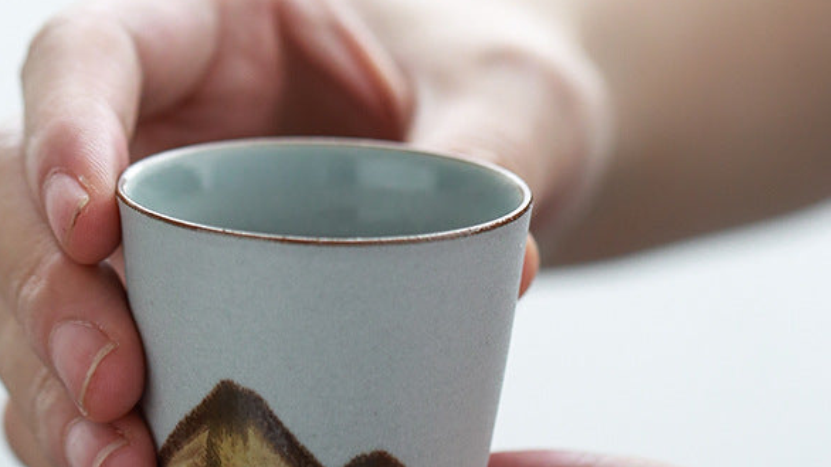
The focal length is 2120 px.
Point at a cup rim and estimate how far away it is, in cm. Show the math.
Position in the image: (325, 240)
Edge pixels: (115, 186), (529, 200)
Apparent span = √((529 − 115)² + (200 − 186)²) = 414 px
Actual span ≈ 7.1 cm
Distance from the camera = focal length × actual span / apparent span = 2120 × 7.1 / 414 = 36.4 cm
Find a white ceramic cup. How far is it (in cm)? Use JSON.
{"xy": [322, 331], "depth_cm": 34.8}
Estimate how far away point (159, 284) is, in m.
0.362
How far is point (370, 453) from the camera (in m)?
0.358
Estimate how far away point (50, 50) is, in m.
0.411
